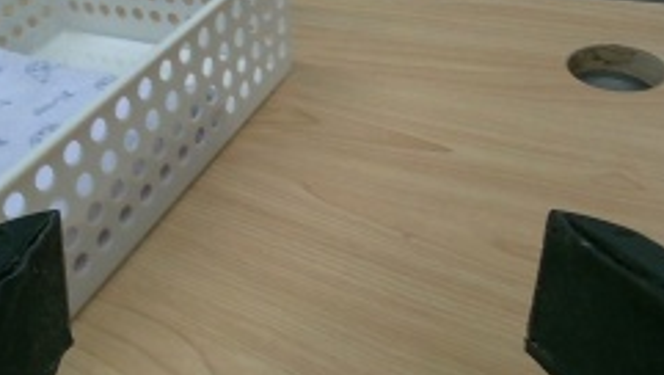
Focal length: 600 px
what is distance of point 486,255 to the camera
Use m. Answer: The camera's distance to point 486,255 comes out to 0.256 meters.
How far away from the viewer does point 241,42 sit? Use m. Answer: The distance from the camera to point 241,42 is 0.297 meters.
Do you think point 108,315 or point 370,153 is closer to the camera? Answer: Comparing point 108,315 and point 370,153, the smaller distance from the camera belongs to point 108,315.
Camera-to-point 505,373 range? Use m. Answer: The camera depth at point 505,373 is 0.215 meters.
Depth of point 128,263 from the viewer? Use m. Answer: Point 128,263 is at a depth of 0.257 meters.
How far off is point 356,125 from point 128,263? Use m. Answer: A straight line from point 128,263 to point 356,125 would be 0.142 meters long.
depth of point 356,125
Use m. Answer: Point 356,125 is at a depth of 0.328 meters.
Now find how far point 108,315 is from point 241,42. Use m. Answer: A straight line from point 241,42 to point 108,315 would be 0.146 meters long.
